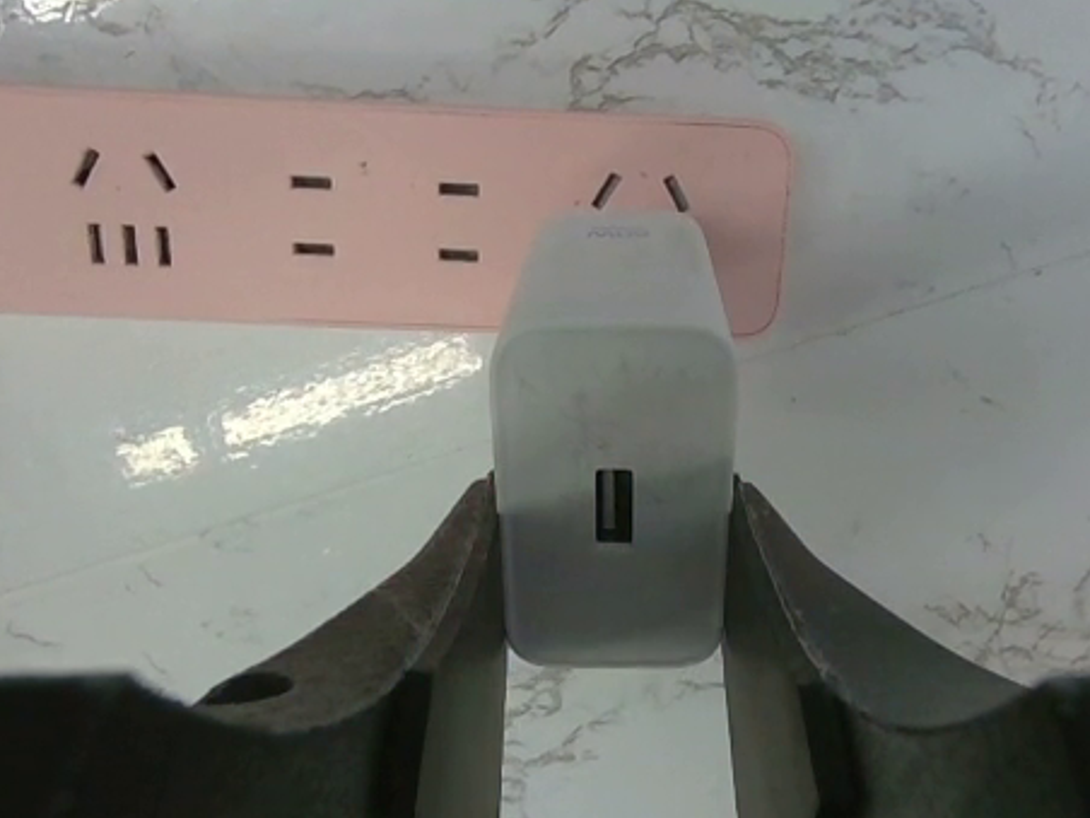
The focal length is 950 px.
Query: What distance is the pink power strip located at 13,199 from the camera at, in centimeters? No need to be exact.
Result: About 18 cm from the camera.
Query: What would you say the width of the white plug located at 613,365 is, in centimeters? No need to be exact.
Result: Just about 3 cm.
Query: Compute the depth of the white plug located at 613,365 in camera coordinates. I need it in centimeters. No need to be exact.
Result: The depth is 12 cm.
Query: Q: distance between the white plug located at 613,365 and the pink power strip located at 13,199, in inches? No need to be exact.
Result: I get 5 in.
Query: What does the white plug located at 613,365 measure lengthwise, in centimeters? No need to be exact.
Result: 7 cm.
